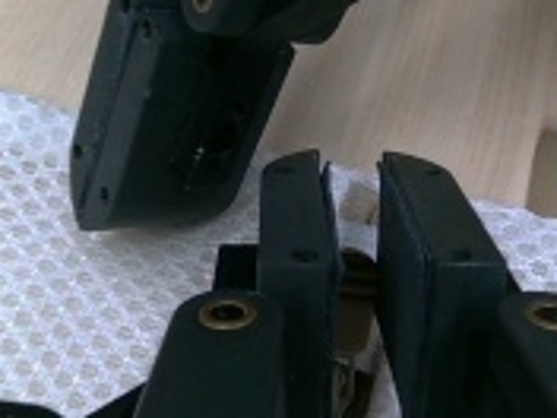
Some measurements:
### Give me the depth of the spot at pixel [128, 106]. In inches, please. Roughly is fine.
4 in

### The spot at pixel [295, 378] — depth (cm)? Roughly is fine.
7 cm

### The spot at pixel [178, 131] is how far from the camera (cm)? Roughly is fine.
10 cm

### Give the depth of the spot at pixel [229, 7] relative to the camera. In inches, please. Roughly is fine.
3 in

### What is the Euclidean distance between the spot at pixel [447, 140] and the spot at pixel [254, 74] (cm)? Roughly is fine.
5 cm

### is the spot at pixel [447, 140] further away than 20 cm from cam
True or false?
false

